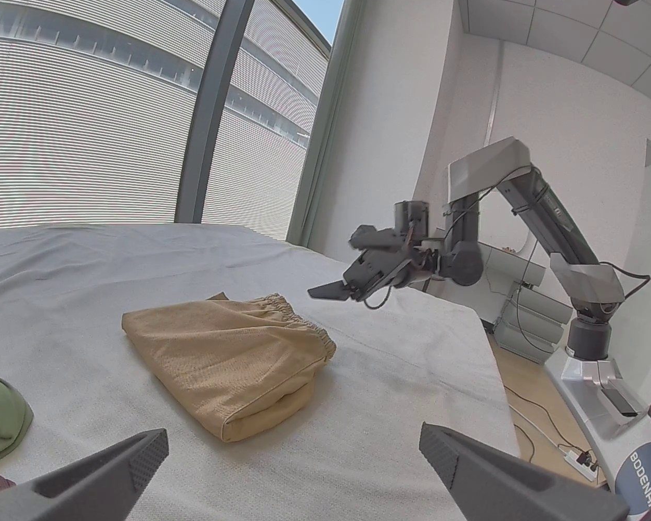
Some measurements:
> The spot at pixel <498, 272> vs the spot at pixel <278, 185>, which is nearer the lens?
The spot at pixel <278, 185> is the nearer one.
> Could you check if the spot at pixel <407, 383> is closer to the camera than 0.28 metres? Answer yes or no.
no
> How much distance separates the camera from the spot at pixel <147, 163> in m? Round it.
I'd estimate 1.1 metres.
